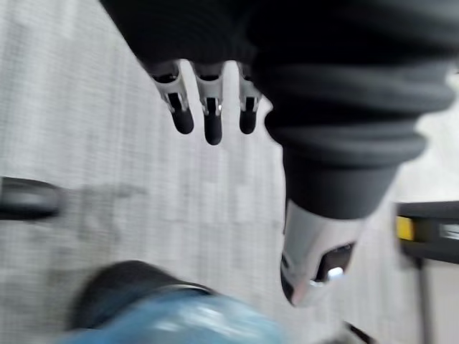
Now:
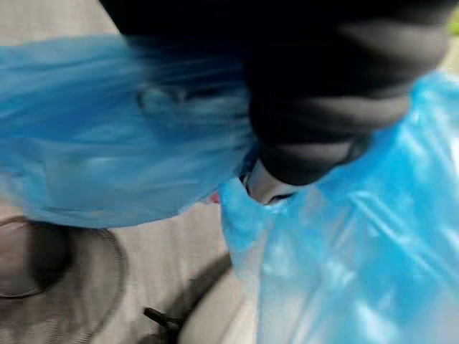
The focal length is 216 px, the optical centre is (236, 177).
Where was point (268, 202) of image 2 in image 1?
on the gripper
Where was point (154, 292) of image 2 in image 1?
out of view
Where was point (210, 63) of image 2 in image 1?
moved
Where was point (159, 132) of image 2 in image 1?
out of view
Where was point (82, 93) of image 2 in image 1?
out of view
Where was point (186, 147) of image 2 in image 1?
out of view
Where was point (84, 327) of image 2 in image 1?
out of view
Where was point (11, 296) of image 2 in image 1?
out of view
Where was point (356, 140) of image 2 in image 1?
on the gripper
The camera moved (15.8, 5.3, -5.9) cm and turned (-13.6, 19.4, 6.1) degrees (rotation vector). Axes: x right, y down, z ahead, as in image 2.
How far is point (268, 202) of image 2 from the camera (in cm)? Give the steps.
Match in image 1: it moves with the camera, so can't triangulate
Depth ≈ 10.9 cm
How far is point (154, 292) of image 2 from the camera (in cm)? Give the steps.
Match in image 1: out of view, so can't triangulate
Depth ≈ 69.1 cm
